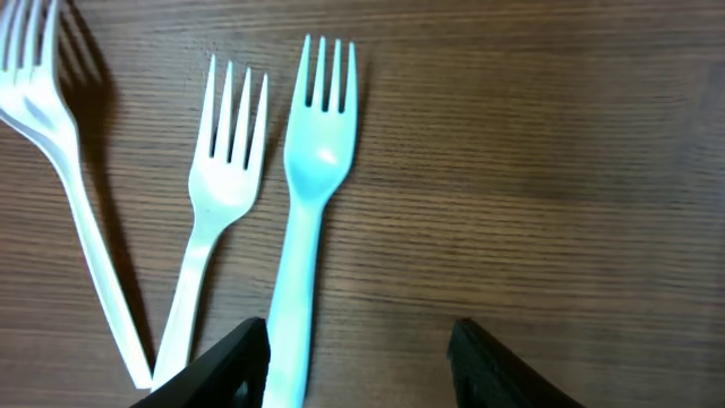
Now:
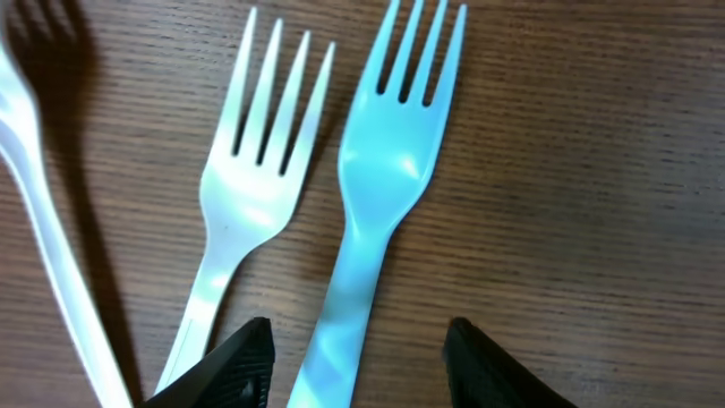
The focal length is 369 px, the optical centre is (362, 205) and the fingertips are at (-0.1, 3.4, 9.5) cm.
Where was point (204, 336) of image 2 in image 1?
[194, 295]
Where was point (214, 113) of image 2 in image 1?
[197, 128]
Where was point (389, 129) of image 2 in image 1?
[317, 131]
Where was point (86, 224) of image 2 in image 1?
[110, 215]
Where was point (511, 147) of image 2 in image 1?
[410, 139]
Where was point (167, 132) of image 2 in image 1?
[165, 143]
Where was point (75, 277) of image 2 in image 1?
[104, 257]
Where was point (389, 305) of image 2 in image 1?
[333, 266]
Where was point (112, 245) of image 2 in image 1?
[129, 229]
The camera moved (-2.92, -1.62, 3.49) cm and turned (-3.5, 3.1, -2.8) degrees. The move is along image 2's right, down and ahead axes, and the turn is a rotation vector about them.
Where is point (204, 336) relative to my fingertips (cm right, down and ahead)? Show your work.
Match in image 1: (194, 295)
Lens distortion: small
With the camera's turn undone = (194, 295) rotated by (3.5, -3.1, 2.8) degrees = (168, 265)
Shift in y = 265 - 336 = -71 px
Pixels from centre = 265 - 205 = 60 px
Depth = (focal length * move down - pixels from centre * move ahead) / shift = (369 * (-1.62) - 60 * 3.49) / (-71) = (-597.78 - 209.4) / (-71) = -807.18 / (-71) = 11.4 cm
Right of the camera = (x - centre x) * depth / focal length = (204 - 362) * 11.4 / 369 = -4.9 cm
Down from the camera = (y - centre y) * depth / focal length = (336 - 205) * 11.4 / 369 = 4.0 cm
Offset = (right, down, depth) - fingertips = (-4.9, 4.0, 11.4) - (-0.1, 3.4, 9.5) = (-4.8, 0.6, 1.9) cm
Between the fingers? maybe
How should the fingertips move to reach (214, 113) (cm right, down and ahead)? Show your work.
Match in image 1: (197, 128)
Lens distortion: small
With the camera's turn undone = (197, 128) rotated by (3.5, -3.1, 2.8) degrees = (174, 93)
Shift in x = 174 - 214 = -40 px
Pixels from centre = 174 - 362 = -188 px
Depth = (focal length * move right - pixels from centre * move ahead) / shift = (369 * (-2.92) - (-188) * 3.49) / (-40) = (-1077.48 - (-656.12)) / (-40) = -421.36 / (-40) = 10.5 cm
Right of the camera = (x - centre x) * depth / focal length = (214 - 362) * 10.5 / 369 = -4.2 cm
Down from the camera = (y - centre y) * depth / focal length = (113 - 205) * 10.5 / 369 = -2.6 cm
Offset = (right, down, depth) - fingertips = (-4.2, -2.6, 10.5) - (-0.1, 3.4, 9.5) = (-4.1, -6.0, 1.0) cm
Between the fingers? no
